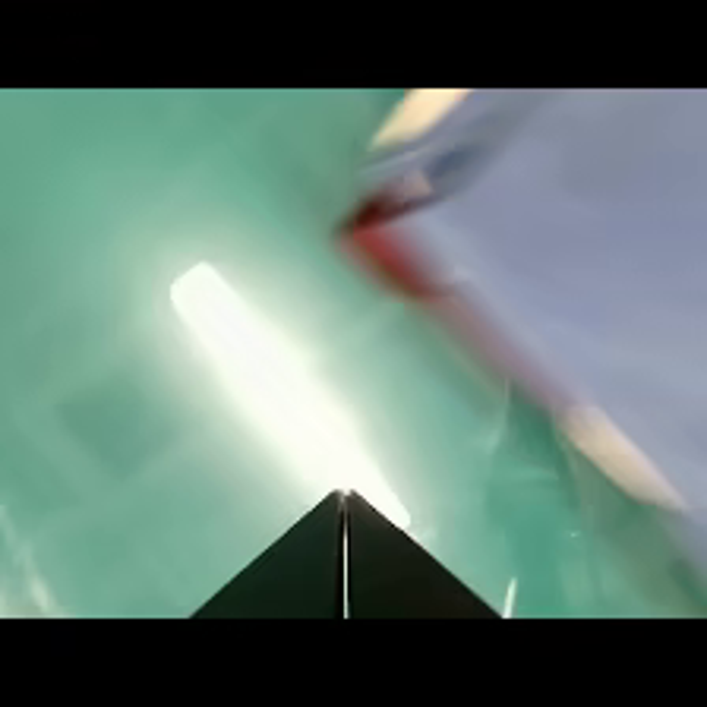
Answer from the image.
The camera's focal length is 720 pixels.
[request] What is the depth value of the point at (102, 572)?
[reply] ~44.0 cm
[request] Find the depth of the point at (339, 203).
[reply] ~34.9 cm
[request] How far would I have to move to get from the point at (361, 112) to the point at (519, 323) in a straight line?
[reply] ~12.4 cm
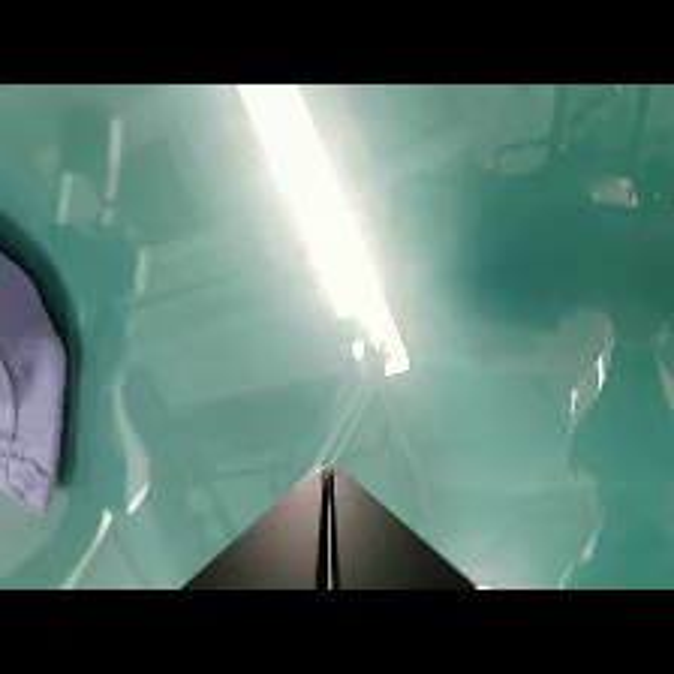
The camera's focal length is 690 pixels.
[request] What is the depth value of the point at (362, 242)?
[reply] ~20.6 cm
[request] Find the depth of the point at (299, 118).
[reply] ~19.5 cm
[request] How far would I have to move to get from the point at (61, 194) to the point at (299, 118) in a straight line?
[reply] ~8.5 cm
